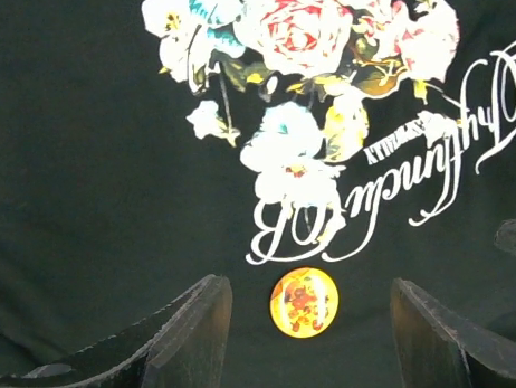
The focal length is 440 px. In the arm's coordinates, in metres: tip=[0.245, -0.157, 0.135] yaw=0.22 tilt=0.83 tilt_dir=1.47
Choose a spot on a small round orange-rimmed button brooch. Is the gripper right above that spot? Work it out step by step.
Small round orange-rimmed button brooch: at (304, 297)
Spot straight below the gripper: (247, 245)
Error right in the picture ≈ 0.035 m
Error up in the picture ≈ -0.033 m
Picture right, in the arm's axes = (cos(yaw), sin(yaw)) = (cos(0.22), sin(0.22)) = (0.976, 0.218)
Picture up, in the arm's axes = (-sin(yaw), cos(yaw)) = (-0.218, 0.976)
Move = error right * picture right + error up * picture up = 0.035 * (0.976, 0.218) + (-0.033) * (-0.218, 0.976) = (0.041, -0.025) m
New position = tip + move = (0.245, -0.157) + (0.041, -0.025) = (0.286, -0.182) m
Length of the move = sqrt(0.041^2 + (-0.025)^2) = 0.048 m
Lined up (within 0.02 m)? 0.048 >= 0.02, so no
